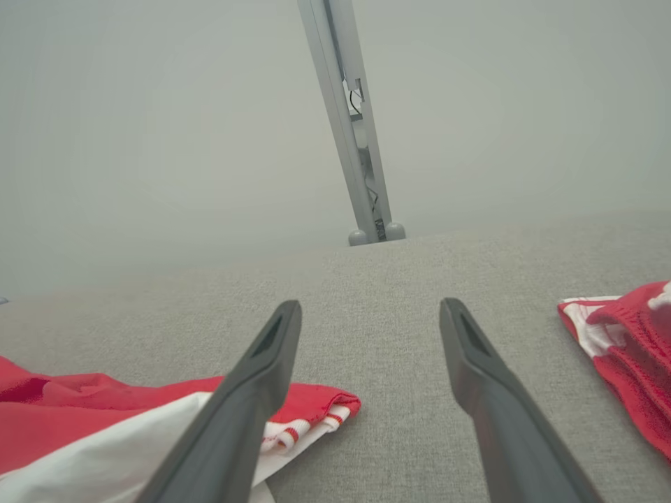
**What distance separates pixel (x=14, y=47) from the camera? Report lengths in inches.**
approx. 23.8 in

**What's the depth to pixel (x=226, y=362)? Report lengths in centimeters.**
approx. 27.4 cm

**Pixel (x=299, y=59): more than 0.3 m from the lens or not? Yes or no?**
yes

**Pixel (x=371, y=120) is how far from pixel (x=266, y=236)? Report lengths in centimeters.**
approx. 31.2 cm

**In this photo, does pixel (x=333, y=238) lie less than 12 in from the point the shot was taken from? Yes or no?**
no

